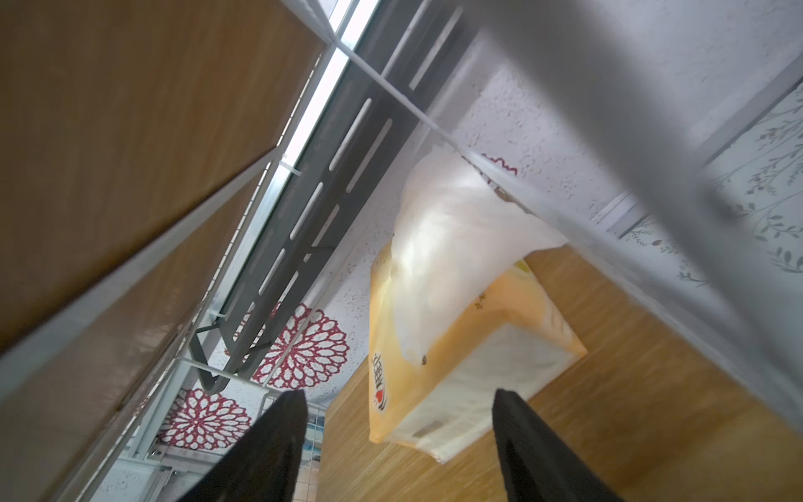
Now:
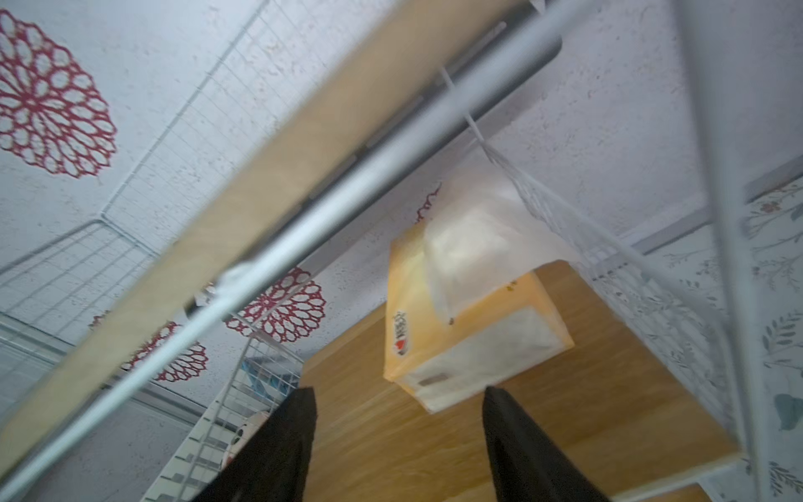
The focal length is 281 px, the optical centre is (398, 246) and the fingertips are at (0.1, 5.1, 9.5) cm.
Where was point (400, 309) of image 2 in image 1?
[377, 350]
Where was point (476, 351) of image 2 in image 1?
[462, 389]
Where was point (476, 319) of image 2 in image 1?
[449, 352]
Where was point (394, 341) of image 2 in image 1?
[374, 392]
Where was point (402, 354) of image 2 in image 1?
[382, 409]
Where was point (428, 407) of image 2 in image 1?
[438, 456]
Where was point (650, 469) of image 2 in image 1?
out of view
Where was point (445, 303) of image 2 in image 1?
[414, 338]
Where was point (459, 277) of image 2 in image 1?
[424, 301]
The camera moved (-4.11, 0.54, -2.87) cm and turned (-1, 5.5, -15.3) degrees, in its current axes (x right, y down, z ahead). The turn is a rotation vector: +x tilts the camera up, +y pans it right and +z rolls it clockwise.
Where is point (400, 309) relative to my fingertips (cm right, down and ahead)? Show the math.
Match in image 1: (377, 350)
Lens distortion: small
With the camera's turn undone = (377, 350) rotated by (1, -5.5, 15.3) degrees = (324, 333)
Parallax in x = 324 - 400 = -76 px
Pixels from centre = 324 - 398 = -74 px
Depth = (focal length · move right - pixels from centre · move ahead) / parallax = (281 · (-4.11) - (-74) · (-2.87)) / (-76) = (-1154.91 - 212.38) / (-76) = -1367.29 / (-76) = 18.0 cm
Right of the camera ≈ 0.2 cm
Down from the camera ≈ 3.8 cm
Offset = (right, down, depth) - fingertips = (0.2, 3.8, 18.0) - (0.1, 5.1, 9.5) = (0.1, -1.3, 8.5) cm
Between the fingers? no
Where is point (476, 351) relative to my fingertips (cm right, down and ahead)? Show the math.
Match in image 1: (462, 389)
Lens distortion: small
With the camera's turn undone = (462, 389) rotated by (1, -5.5, 15.3) degrees = (396, 389)
Parallax in x = 396 - 476 = -80 px
Pixels from centre = 396 - 398 = -2 px
Depth = (focal length · move right - pixels from centre · move ahead) / parallax = (281 · (-4.11) - (-2) · (-2.87)) / (-80) = (-1154.91 - 5.74) / (-80) = -1160.65 / (-80) = 14.5 cm
Right of the camera ≈ 4.0 cm
Down from the camera ≈ 5.1 cm
Offset = (right, down, depth) - fingertips = (4.0, 5.1, 14.5) - (0.1, 5.1, 9.5) = (3.9, 0.0, 5.0) cm
Between the fingers? no
